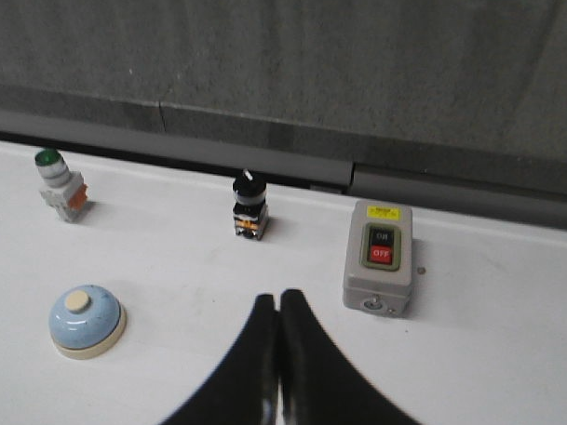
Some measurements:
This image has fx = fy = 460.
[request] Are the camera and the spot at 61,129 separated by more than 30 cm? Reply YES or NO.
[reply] YES
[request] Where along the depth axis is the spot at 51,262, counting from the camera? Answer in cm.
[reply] 47.1 cm
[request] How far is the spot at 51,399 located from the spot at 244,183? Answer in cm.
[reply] 24.9 cm
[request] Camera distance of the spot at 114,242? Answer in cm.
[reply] 49.2 cm
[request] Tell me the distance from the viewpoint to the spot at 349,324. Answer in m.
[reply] 0.429 m
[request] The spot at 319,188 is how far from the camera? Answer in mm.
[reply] 562 mm
